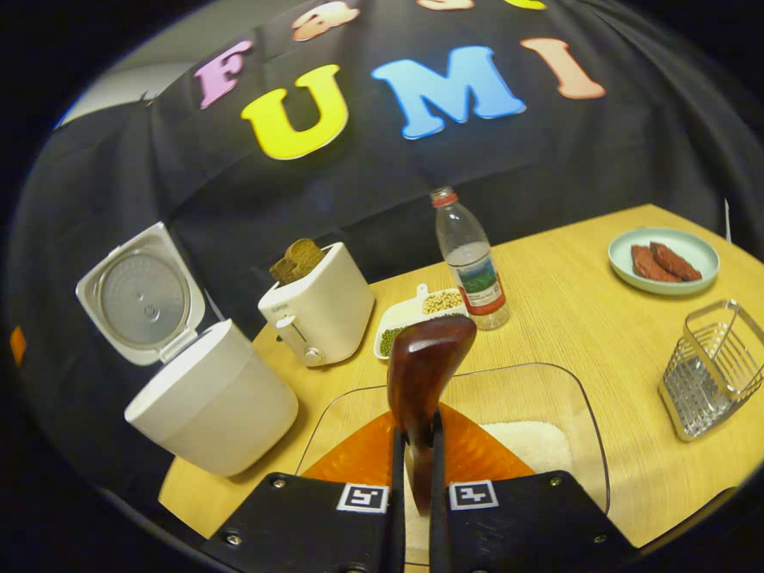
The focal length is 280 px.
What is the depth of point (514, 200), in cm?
69.4
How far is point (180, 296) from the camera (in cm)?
42.5
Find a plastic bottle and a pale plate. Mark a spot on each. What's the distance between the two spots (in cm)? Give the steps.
Plastic bottle: pixel (461, 238), depth ~ 33.5 cm
Pale plate: pixel (645, 236), depth ~ 40.7 cm
Difference in the image plane ~ 40.5 cm
Depth difference = 40.7 - 33.5 = 7.2 cm
Distance = sqrt(difference in the image plane**2 + depth difference**2) = sqrt(40.5**2 + 7.2**2) = 41.1 cm
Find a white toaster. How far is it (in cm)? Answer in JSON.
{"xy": [315, 307], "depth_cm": 41.0}
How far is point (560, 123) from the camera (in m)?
0.553
